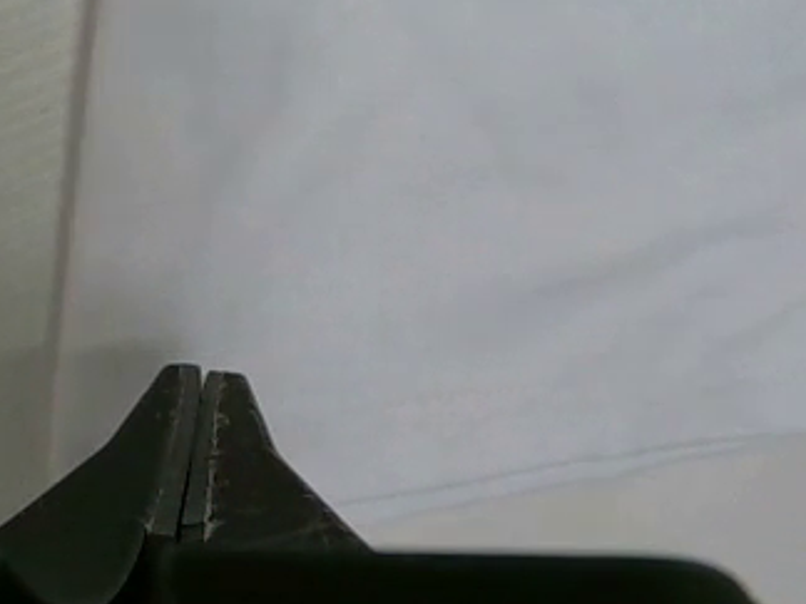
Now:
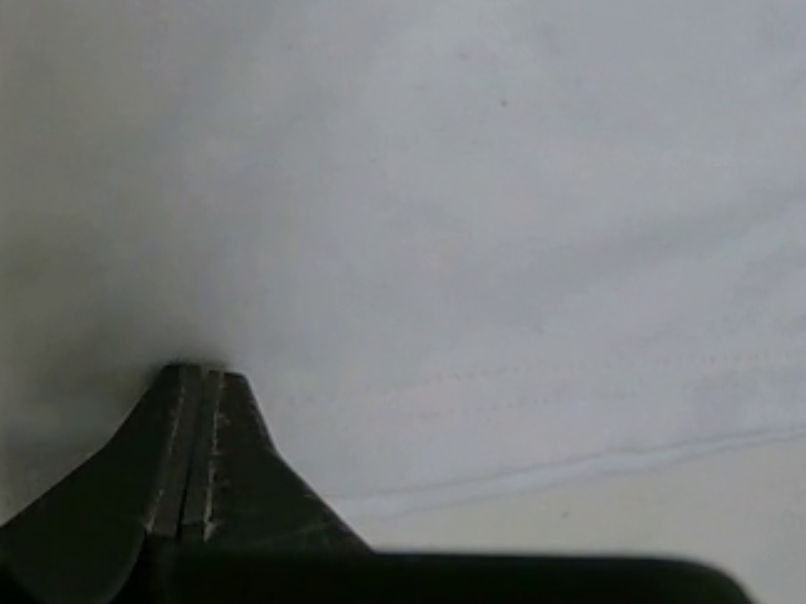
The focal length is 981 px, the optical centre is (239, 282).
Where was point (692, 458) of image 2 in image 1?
[631, 494]
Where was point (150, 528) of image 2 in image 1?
on the gripper
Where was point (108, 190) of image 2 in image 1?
[151, 259]
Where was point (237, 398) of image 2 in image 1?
on the gripper
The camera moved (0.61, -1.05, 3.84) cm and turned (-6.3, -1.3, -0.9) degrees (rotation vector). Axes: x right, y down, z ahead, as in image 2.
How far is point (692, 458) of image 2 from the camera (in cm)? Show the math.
Match in image 1: (631, 494)
Lens distortion: small
With the camera's turn undone = (631, 494) rotated by (6.3, 1.3, 0.9) degrees = (647, 391)
Disparity in y = 391 − 458 = -67 px
Pixels from centre = 391 − 282 = 109 px
Depth = (focal length × move down − pixels from centre × move ahead) ÷ disparity = (981 × (-1.05) − 109 × 3.84) ÷ (-67) = (-1030.05 − 418.56) ÷ (-67) = -1448.61 ÷ (-67) = 21.6 cm
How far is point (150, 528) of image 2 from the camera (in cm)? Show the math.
Match in image 1: it moves with the camera, so can't triangulate
Depth by eye ≈ 8.6 cm
